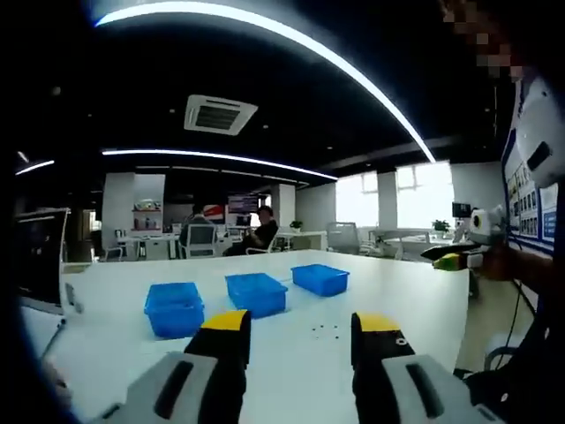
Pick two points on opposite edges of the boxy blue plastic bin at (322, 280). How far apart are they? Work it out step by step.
True span ≈ 17.8 cm
Edge pixels: (292, 272), (346, 287)
Span in the image = sqrt((346 - 292)^2 + (287 - 272)^2) = 56 px
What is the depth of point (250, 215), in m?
3.457
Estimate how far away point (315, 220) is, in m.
6.045
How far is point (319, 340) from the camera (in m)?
0.280
